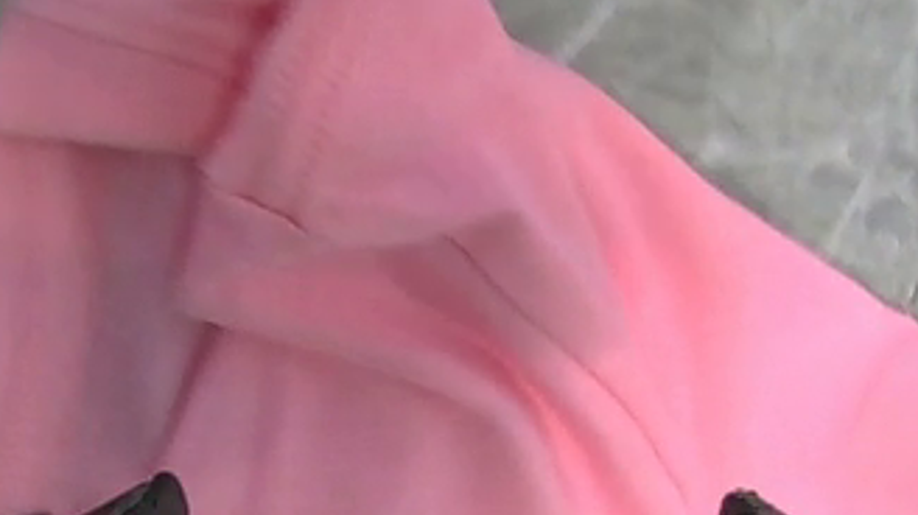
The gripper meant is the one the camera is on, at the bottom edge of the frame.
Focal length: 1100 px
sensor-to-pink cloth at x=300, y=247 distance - 17.3 centimeters
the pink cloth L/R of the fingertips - Left
